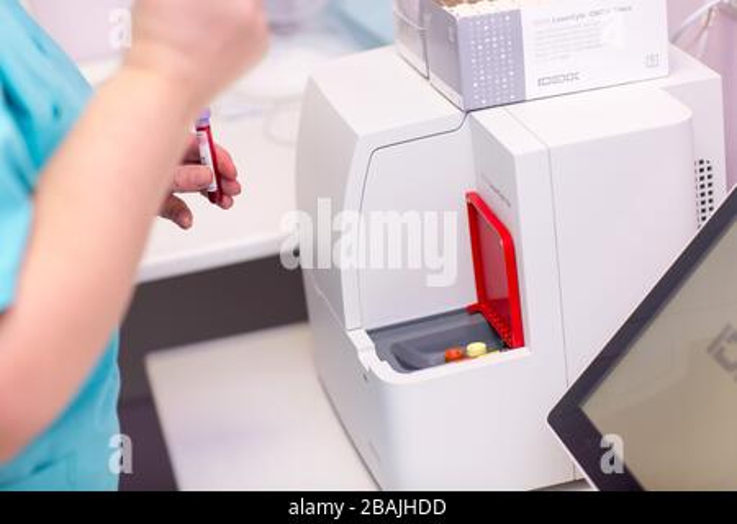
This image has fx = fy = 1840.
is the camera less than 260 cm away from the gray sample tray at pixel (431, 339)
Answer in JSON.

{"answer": true}

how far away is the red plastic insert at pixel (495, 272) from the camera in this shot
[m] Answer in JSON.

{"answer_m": 1.556}

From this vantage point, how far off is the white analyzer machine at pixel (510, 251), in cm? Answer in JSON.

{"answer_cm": 150.0}

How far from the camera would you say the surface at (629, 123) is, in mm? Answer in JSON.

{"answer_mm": 1483}

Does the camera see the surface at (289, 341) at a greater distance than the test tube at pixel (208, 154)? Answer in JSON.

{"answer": true}

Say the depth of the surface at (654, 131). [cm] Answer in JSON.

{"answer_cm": 147.7}

